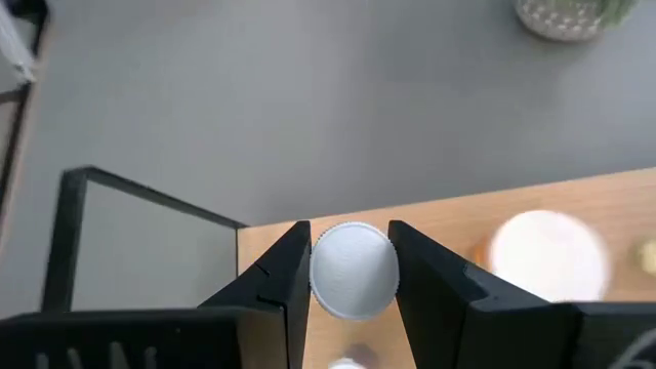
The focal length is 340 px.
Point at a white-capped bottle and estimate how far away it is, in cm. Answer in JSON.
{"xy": [353, 271], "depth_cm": 8.7}
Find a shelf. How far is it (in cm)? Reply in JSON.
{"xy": [574, 200], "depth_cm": 20.2}
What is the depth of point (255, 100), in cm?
33.0
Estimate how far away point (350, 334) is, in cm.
21.4
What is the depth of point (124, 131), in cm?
35.5
